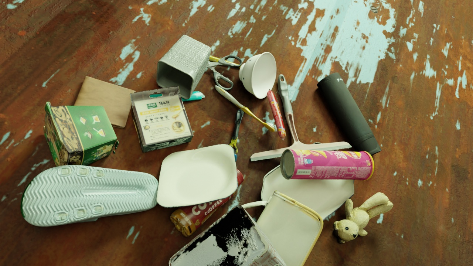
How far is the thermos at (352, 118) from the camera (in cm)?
93.6
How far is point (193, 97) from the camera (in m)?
0.808
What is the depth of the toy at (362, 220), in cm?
79.6
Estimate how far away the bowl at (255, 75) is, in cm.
87.7
